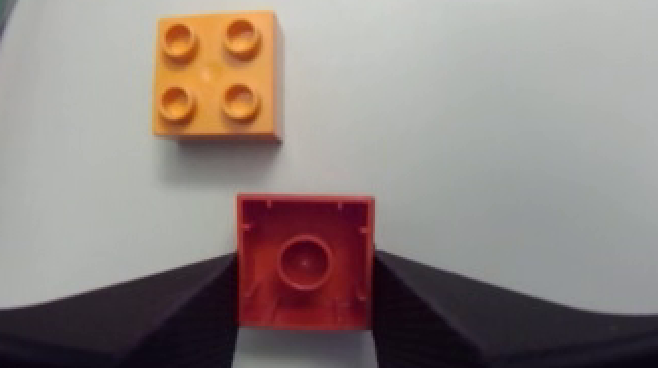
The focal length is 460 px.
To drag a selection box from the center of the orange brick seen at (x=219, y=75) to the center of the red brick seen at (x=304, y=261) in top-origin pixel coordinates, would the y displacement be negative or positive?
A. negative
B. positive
B
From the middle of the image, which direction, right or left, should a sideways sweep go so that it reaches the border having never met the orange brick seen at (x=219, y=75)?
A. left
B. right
B
